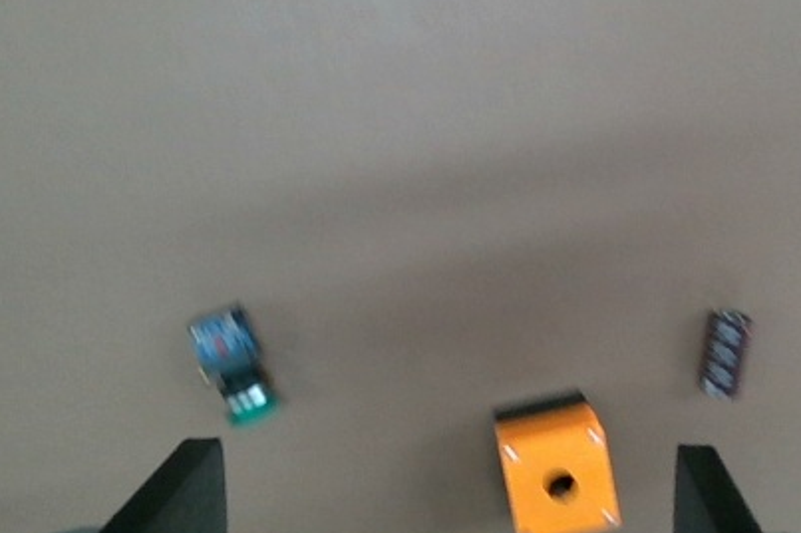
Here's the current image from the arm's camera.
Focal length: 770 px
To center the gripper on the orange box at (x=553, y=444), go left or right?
right
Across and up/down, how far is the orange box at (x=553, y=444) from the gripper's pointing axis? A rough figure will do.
5 centimeters right / 16 centimeters down
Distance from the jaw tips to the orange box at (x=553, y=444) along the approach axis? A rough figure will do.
35 centimeters
